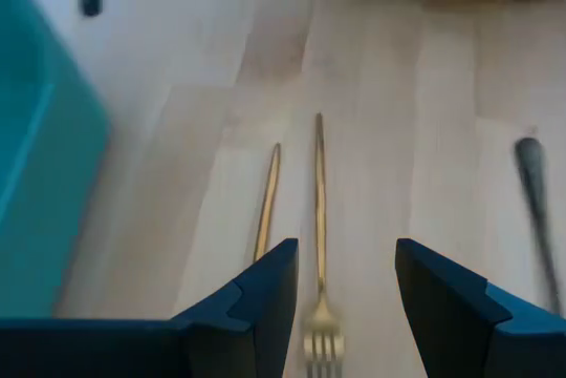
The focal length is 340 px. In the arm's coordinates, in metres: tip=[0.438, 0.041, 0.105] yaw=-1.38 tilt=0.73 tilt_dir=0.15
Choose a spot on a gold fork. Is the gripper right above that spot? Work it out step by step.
Gold fork: pixel (320, 210)
Going straight down, the gripper lands at: (326, 288)
Error right in the image ≈ -0.003 m
Error up in the image ≈ 0.051 m
Image right, in the arm's axes = (cos(yaw), sin(yaw)) = (cos(-1.38), sin(-1.38)) = (0.190, -0.982)
Image up, in the arm's axes = (-sin(yaw), cos(yaw)) = (0.982, 0.190)
Move = error right × image right + error up × image up = -0.003 × (0.190, -0.982) + 0.051 × (0.982, 0.190) = (0.050, 0.013) m
New position = tip + move = (0.438, 0.041) + (0.050, 0.013) = (0.488, 0.054) m
Distance to move = √(0.050² + 0.013²) = 0.052 m
Lined up (within 0.02 m)? 0.052 ≥ 0.02, so no
